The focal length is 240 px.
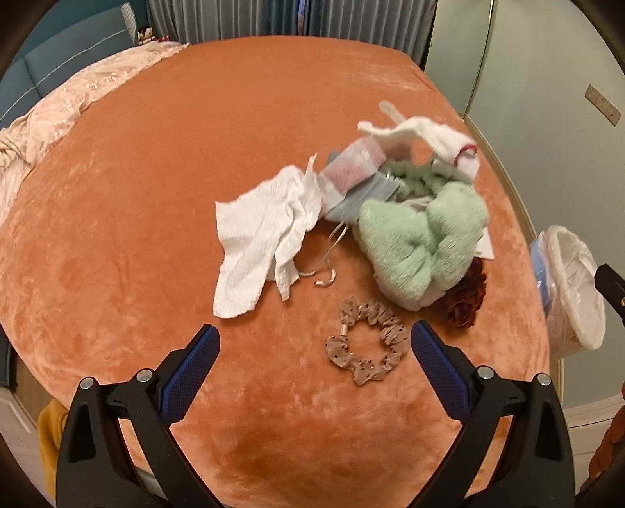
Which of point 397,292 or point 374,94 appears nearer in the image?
point 397,292

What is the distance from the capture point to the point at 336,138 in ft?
1.210

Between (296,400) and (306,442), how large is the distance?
41 mm

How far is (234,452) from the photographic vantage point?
144mm

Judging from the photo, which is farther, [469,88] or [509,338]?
[469,88]

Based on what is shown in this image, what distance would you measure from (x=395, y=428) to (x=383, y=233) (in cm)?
17.1

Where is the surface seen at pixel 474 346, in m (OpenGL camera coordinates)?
(0.174, -0.099, -0.203)

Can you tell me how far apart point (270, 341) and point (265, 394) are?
4.8cm

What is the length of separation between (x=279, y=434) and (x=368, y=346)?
0.112m

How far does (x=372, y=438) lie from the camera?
15.9cm

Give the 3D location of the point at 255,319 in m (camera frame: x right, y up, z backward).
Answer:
(-0.053, -0.060, -0.211)

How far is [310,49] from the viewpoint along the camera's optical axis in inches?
30.04

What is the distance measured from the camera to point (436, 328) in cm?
21.4

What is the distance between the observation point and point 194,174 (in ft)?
1.010

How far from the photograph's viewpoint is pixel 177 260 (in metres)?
0.235

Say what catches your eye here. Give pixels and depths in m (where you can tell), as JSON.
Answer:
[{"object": "green headband", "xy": [425, 242], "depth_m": 0.174}, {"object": "beige dotted scrunchie", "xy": [367, 352], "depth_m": 0.202}, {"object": "white sock", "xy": [429, 136], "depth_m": 0.217}, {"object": "orange bed", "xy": [156, 156], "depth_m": 0.333}, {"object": "crumpled white tissue", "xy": [262, 231], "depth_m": 0.224}, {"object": "pink quilt", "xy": [58, 113]}]

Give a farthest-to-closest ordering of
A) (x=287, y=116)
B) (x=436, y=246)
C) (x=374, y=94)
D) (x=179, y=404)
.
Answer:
(x=374, y=94)
(x=287, y=116)
(x=436, y=246)
(x=179, y=404)

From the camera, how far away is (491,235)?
284 millimetres
